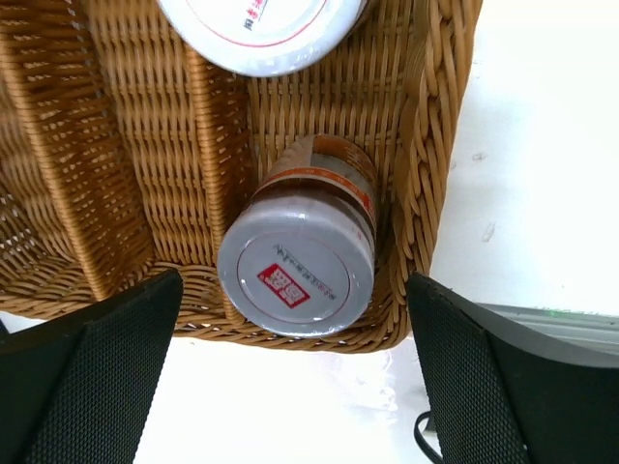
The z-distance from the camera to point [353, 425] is 36cm.
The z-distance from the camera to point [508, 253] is 24cm.
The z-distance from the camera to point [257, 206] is 14cm.
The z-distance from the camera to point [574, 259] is 24cm.
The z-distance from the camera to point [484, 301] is 26cm.
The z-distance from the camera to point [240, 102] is 20cm.
